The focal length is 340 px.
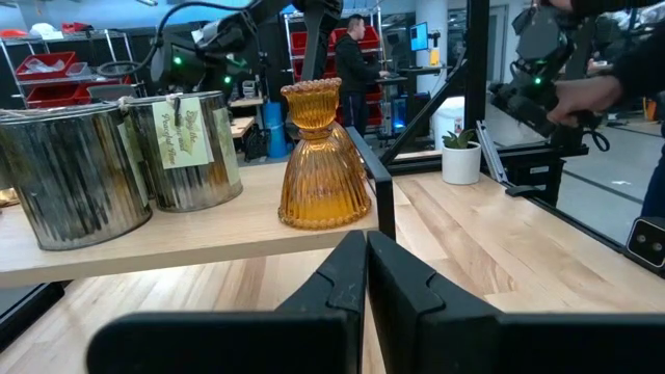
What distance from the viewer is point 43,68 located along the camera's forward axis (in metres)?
2.896

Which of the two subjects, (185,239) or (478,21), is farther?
(478,21)

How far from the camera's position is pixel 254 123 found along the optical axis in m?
2.934

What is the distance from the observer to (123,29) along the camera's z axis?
3073 mm

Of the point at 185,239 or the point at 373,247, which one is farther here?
the point at 185,239

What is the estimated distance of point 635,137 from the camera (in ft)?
11.587

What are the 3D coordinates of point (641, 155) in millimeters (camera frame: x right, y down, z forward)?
(2760, -316, 2997)

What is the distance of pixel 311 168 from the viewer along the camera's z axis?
223 mm

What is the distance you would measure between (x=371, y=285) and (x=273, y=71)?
3.641 m

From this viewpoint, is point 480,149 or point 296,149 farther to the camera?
point 480,149

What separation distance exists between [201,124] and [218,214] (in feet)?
0.232

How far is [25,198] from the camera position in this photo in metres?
0.217

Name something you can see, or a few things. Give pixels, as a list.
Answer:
- person (358, 57)

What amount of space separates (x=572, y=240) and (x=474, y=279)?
0.173 meters

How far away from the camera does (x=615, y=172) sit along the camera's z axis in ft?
8.703

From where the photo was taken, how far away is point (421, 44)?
3414 millimetres

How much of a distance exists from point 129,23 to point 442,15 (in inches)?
118.62

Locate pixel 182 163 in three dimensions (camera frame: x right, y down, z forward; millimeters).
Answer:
(-119, -21, 261)
